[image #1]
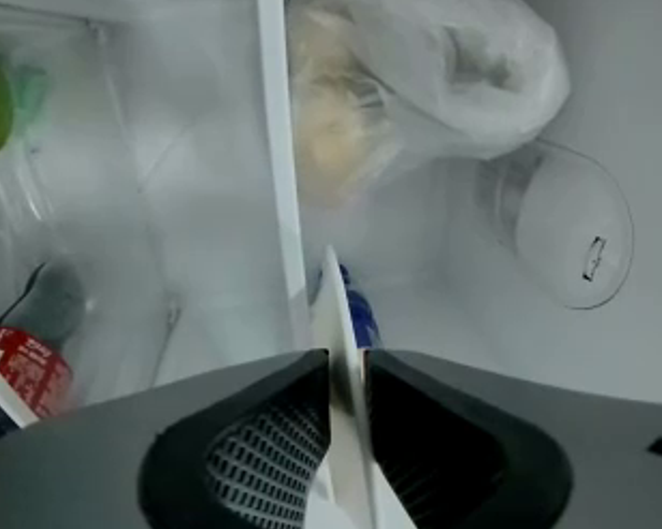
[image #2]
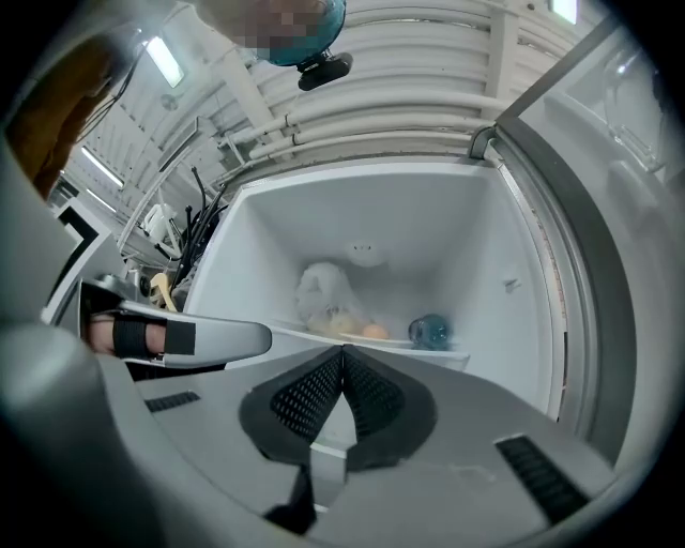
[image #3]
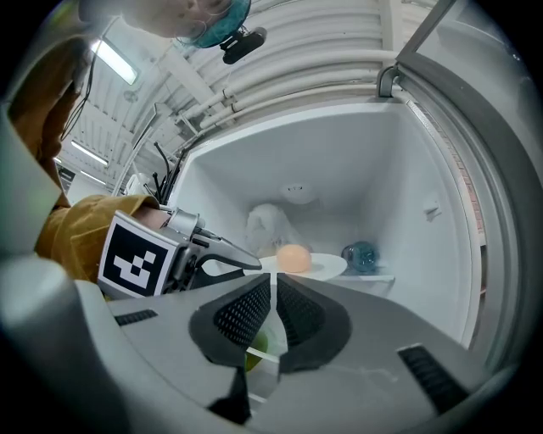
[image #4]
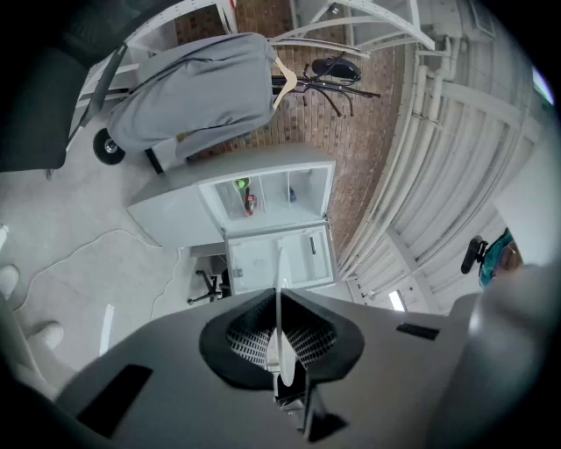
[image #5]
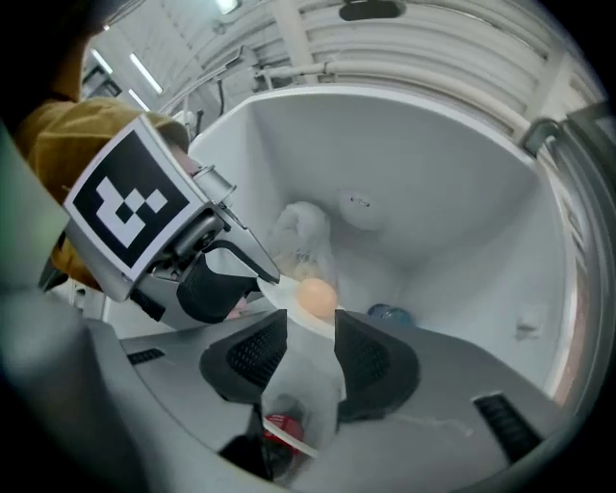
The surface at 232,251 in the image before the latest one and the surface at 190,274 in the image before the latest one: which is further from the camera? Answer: the surface at 190,274 in the image before the latest one
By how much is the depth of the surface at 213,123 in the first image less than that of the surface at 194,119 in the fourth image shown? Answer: 0.170 m
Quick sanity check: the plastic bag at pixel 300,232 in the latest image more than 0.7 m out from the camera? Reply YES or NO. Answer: NO
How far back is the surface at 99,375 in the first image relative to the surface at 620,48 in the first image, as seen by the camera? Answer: roughly 0.227 m
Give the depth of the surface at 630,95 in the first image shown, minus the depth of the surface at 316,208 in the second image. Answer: -0.144 m
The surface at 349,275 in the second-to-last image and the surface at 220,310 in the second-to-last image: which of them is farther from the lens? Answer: the surface at 349,275 in the second-to-last image
